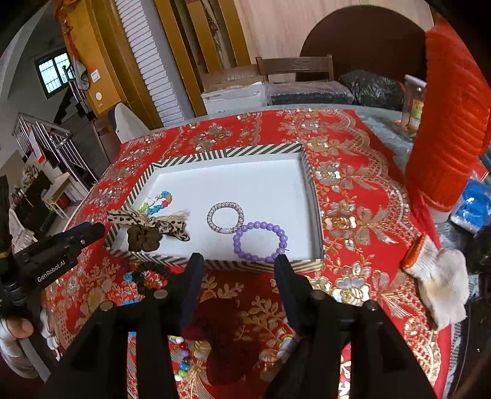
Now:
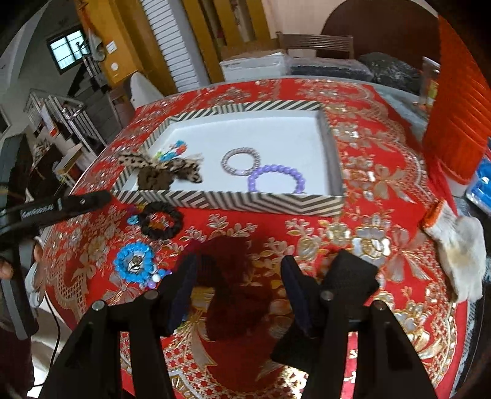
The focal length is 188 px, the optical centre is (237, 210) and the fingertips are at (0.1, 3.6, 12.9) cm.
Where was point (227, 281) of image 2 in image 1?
[221, 338]
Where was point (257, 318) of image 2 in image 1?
[249, 366]
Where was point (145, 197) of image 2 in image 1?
[137, 256]
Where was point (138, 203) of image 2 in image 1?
[131, 260]
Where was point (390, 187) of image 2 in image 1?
[372, 230]
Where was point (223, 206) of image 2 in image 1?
[211, 268]
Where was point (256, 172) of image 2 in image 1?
[240, 230]
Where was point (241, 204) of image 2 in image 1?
[228, 268]
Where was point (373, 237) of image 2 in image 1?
[352, 286]
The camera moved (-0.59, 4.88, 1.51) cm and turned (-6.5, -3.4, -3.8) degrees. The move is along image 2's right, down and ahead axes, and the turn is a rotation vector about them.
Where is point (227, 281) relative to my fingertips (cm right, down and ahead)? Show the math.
Same point in image 1: (221, 338)
Lens distortion: too large to triangulate
Estimated depth ≈ 17.4 cm
Right of the camera ≈ -0.9 cm
Down from the camera ≈ 7.0 cm
Offset = (right, down, depth) − fingertips = (-0.9, 7.0, 17.4) − (0.1, 3.6, 12.9) = (-1.0, 3.4, 4.5) cm
Would the fingertips close on that exact spot? no
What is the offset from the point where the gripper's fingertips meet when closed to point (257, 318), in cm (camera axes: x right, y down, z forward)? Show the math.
Same point in image 1: (249, 366)
Lens distortion: too large to triangulate
Estimated depth ≈ 14.7 cm
Right of the camera ≈ 1.8 cm
Down from the camera ≈ 9.6 cm
Offset = (right, down, depth) − fingertips = (1.8, 9.6, 14.7) − (0.1, 3.6, 12.9) = (1.7, 6.0, 1.8) cm
Would the fingertips close on that exact spot? no
